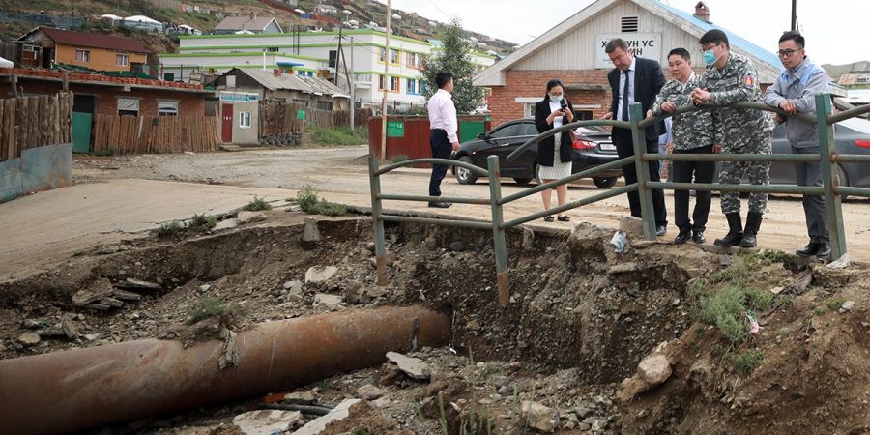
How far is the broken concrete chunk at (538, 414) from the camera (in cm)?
555.5
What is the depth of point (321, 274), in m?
8.80
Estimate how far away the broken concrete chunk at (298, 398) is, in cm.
729.7
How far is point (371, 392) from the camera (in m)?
7.11
